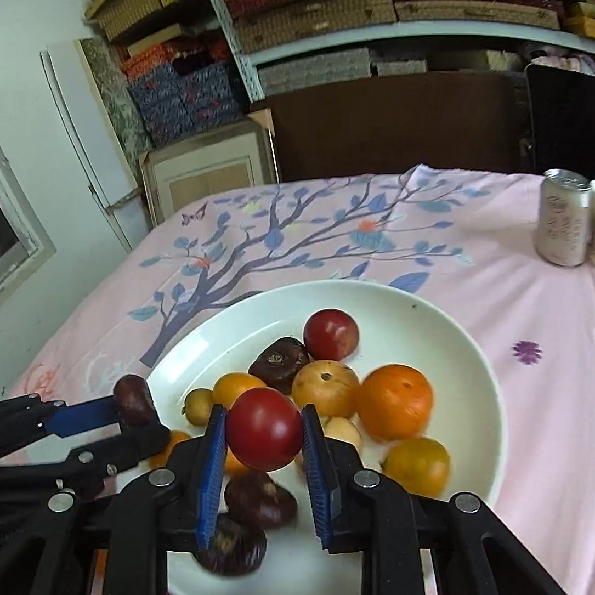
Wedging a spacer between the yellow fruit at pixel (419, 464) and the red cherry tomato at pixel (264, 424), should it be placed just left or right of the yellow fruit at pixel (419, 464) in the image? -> left
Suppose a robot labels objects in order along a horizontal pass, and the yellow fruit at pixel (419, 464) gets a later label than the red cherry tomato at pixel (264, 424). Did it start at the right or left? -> left
